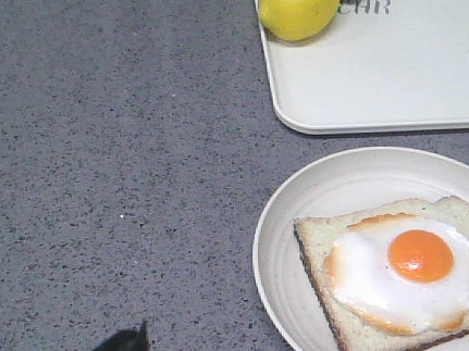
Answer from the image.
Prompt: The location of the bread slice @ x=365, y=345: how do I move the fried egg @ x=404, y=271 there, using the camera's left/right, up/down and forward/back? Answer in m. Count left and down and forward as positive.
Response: (+0.027, +0.042, -0.022)

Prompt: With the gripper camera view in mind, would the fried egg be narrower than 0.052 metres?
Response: no

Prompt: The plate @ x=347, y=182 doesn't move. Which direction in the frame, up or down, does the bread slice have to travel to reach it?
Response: up

